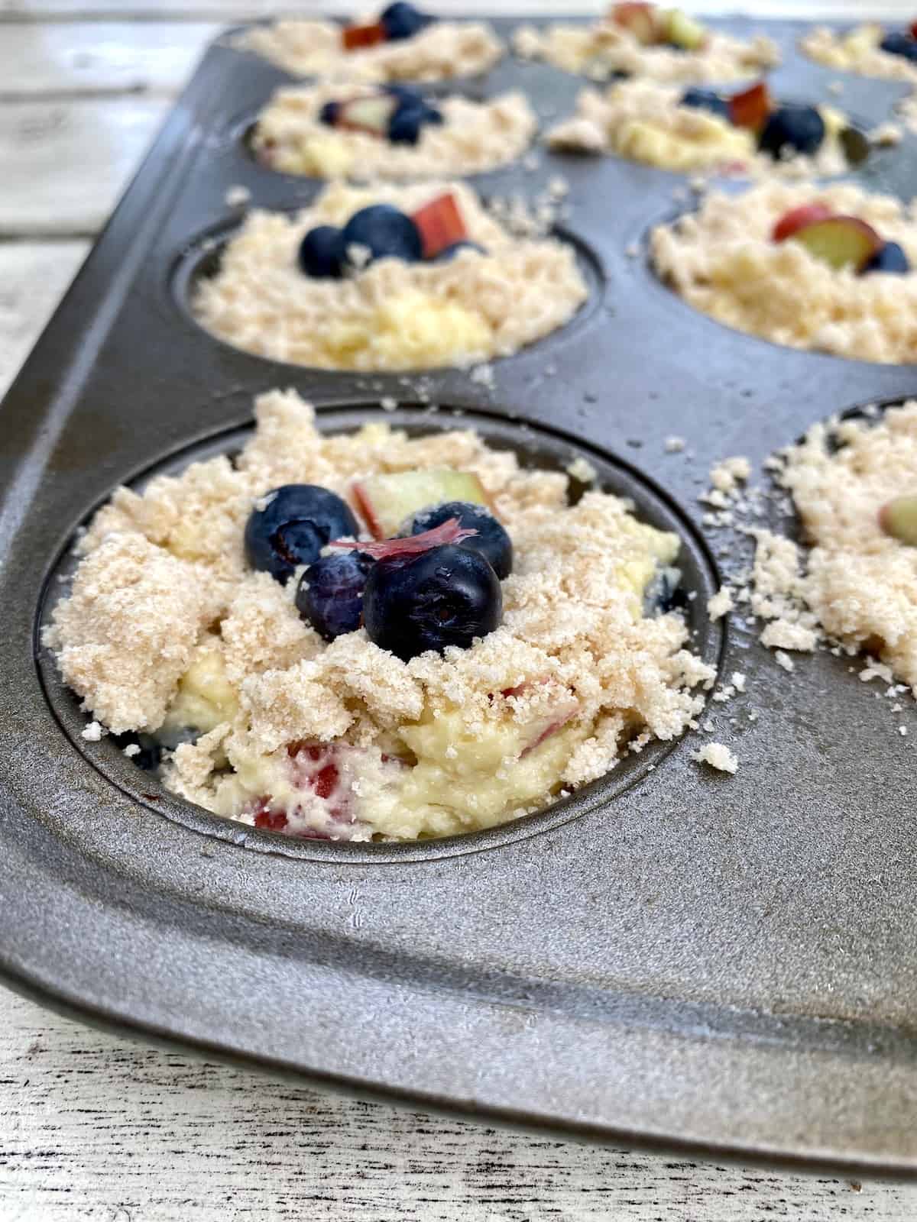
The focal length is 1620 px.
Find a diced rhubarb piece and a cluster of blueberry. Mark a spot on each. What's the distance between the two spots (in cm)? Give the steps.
Diced rhubarb piece: pixel (413, 495), depth ≈ 18.4 cm
Cluster of blueberry: pixel (387, 572), depth ≈ 16.0 cm
Gap in the image plane ≈ 1.0 cm
Depth gap = 18.4 - 16.0 = 2.4 cm
Straight-line distance = sqrt(gap in the image plane^2 + depth gap^2) = sqrt(1.0^2 + 2.4^2) = 2.6 cm
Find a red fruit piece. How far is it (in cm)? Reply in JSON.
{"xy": [409, 543], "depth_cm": 16.5}
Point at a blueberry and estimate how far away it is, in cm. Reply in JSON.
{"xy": [432, 602], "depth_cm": 15.7}
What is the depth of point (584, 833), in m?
0.15
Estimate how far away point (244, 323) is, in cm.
22.8
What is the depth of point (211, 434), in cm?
20.2
